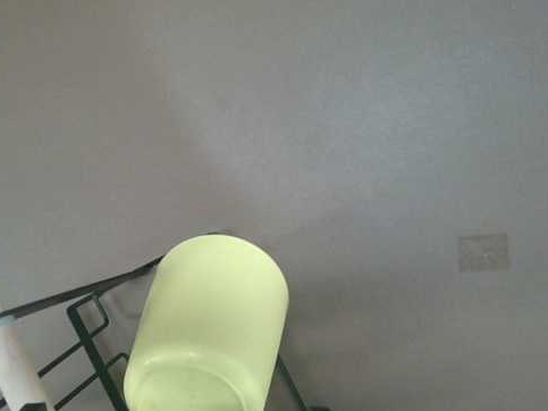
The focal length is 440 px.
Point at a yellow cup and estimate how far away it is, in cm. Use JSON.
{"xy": [203, 355], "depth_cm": 16.5}
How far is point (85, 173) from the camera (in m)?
0.333
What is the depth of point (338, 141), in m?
0.295
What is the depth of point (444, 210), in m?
0.286
